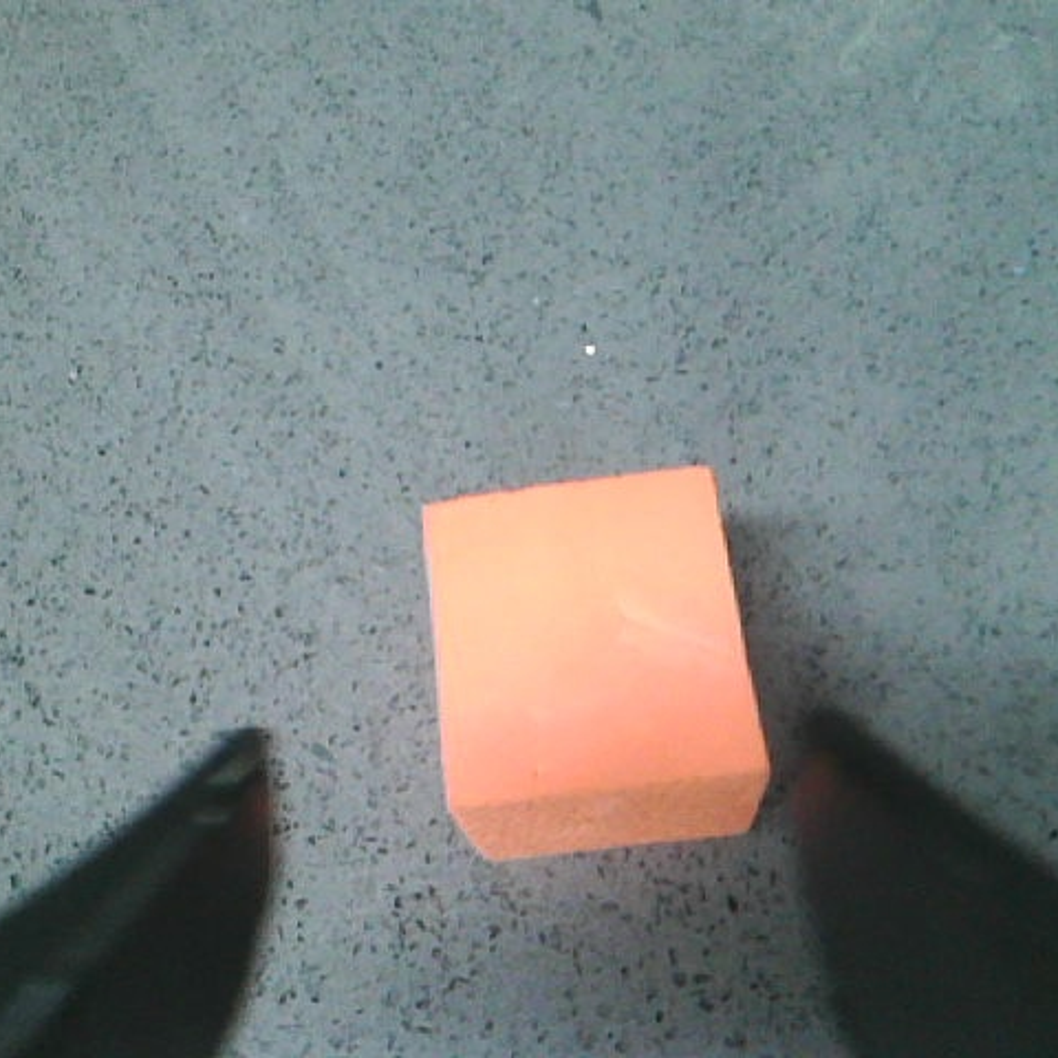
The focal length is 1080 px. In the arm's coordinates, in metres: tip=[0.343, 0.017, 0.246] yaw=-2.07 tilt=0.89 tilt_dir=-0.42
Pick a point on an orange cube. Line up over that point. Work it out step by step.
Orange cube: pixel (598, 706)
Going straight down, the gripper lands at: (621, 971)
Offset right in the image ~ 0.001 m
Offset up in the image ~ 0.037 m
Image right, in the arm's axes = (cos(yaw), sin(yaw)) = (cos(-2.07), sin(-2.07)) = (-0.479, -0.878)
Image up, in the arm's axes = (-sin(yaw), cos(yaw)) = (0.878, -0.479)
Move = offset right * image right + offset up * image up = 0.001 * (-0.479, -0.878) + 0.037 * (0.878, -0.479) = (0.032, -0.019) m
Target = tip + move = (0.343, 0.017) + (0.032, -0.019) = (0.375, -0.002) m
Length of the move = sqrt(0.032**2 + (-0.019)**2) = 0.037 m
Already lined up (within 0.02 m)? 0.037 >= 0.02, so no
